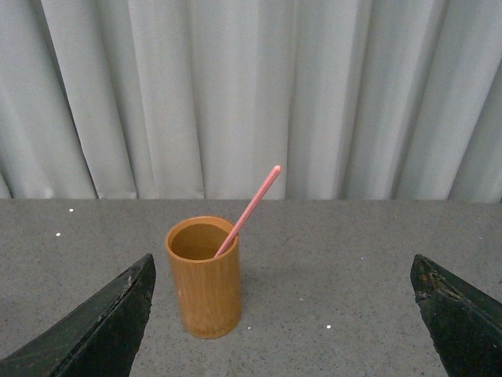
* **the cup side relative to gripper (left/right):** Left.
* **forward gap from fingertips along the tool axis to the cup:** 0.16 m.
